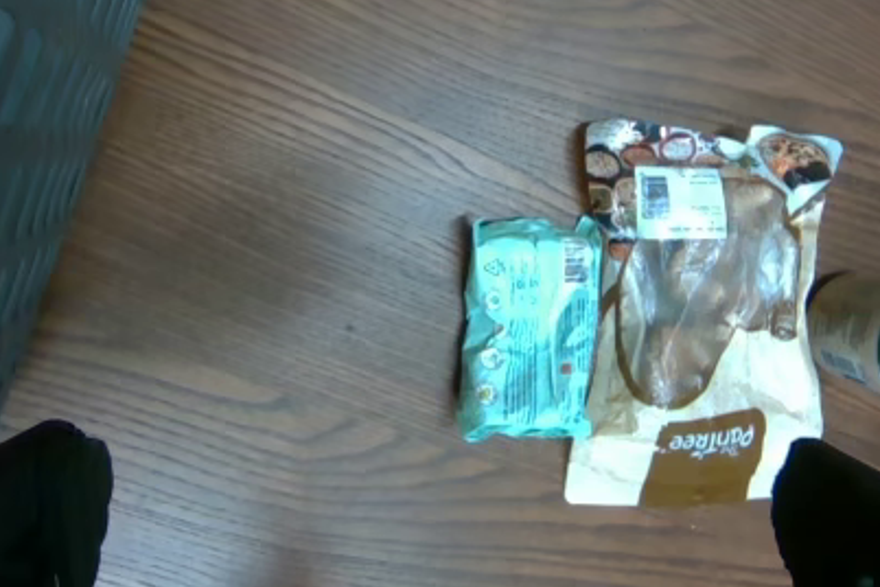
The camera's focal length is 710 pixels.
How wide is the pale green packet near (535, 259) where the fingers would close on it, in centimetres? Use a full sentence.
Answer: The true width of the pale green packet near (535, 259) is 6.9cm.
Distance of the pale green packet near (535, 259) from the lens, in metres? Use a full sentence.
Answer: Relative to the camera, the pale green packet near (535, 259) sits at a depth of 0.382m.
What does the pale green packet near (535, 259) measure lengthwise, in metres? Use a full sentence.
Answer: At its longest, the pale green packet near (535, 259) measures roughly 0.116m.
